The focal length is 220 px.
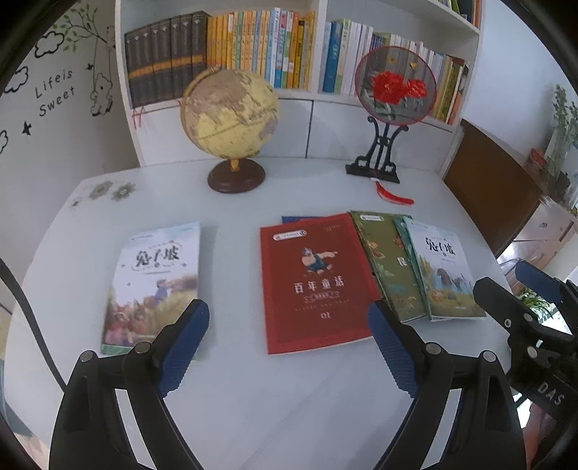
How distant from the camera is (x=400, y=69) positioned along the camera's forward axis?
33.5 cm

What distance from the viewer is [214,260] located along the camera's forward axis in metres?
0.356

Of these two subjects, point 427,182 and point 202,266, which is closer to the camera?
point 202,266

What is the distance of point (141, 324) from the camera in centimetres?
25.5

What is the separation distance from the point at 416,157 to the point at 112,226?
0.877 m

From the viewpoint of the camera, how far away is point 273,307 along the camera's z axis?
0.302 meters

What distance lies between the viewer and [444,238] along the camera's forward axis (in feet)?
1.318

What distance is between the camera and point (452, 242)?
1.305 feet

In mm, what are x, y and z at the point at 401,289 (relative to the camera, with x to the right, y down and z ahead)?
(176, 74, 304)

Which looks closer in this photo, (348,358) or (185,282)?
(348,358)

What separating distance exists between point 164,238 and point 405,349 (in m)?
0.395

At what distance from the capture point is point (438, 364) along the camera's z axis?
0.057 metres

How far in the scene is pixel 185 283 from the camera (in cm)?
30.8

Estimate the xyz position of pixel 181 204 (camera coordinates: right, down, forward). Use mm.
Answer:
(-228, -79, 442)

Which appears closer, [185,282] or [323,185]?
[185,282]

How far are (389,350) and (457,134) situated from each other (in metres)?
0.789

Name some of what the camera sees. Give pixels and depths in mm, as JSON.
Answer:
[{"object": "fan ornament", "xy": [394, 83], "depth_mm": 366}, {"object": "red book", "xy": [314, 282], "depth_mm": 320}, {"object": "globe", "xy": [229, 116], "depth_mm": 315}, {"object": "white table", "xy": [289, 398], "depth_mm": 225}, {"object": "pale rabbit-cover book", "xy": [155, 282], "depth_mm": 302}, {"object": "green book", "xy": [383, 264], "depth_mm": 330}]

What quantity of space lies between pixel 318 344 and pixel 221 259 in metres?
0.205
